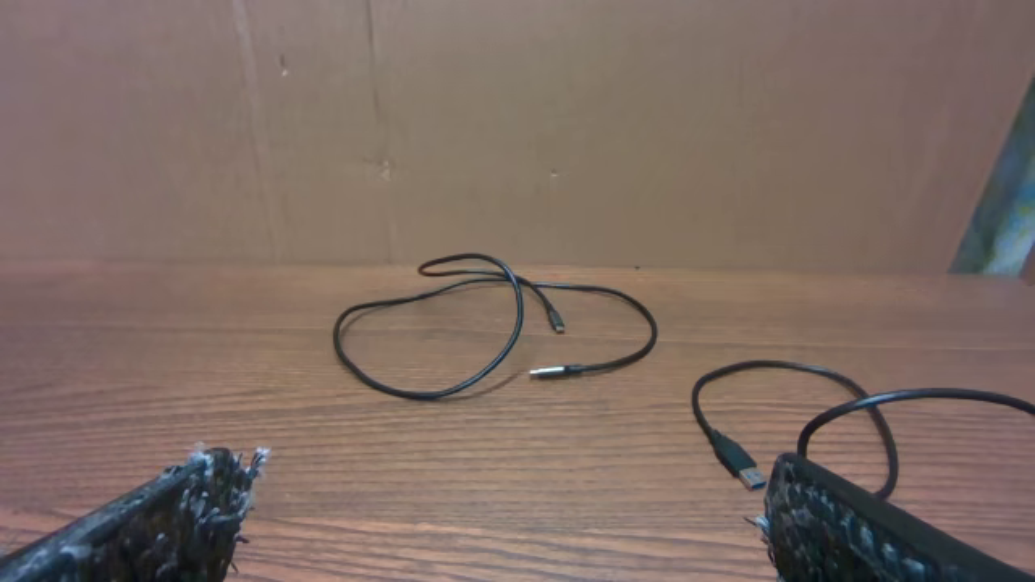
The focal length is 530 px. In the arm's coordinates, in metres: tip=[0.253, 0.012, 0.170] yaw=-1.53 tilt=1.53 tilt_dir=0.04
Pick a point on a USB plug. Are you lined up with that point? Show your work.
USB plug: pixel (744, 471)
Spot straight below the gripper: below the picture
Gap right in the picture ≈ 0.145 m
Gap up in the picture ≈ 0.176 m
Picture right, in the arm's axes = (cos(yaw), sin(yaw)) = (cos(-1.53), sin(-1.53)) = (0.041, -0.999)
Picture up, in the arm's axes = (-sin(yaw), cos(yaw)) = (0.999, 0.041)
Move = gap right × picture right + gap up × picture up = 0.145 × (0.041, -0.999) + 0.176 × (0.999, 0.041) = (0.182, -0.138) m
New position = tip + move = (0.253, 0.012) + (0.182, -0.138) = (0.435, -0.126) m
Length of the move = √(0.182² + (-0.138)²) = 0.228 m
Lined up (within 0.02 m)? 0.228 ≥ 0.02, so no
